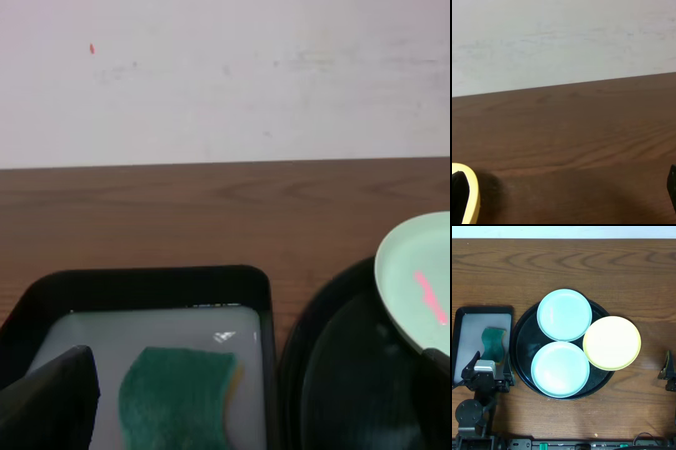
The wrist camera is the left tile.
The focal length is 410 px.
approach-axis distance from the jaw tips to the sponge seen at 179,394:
10 centimeters
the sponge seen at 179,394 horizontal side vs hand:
left
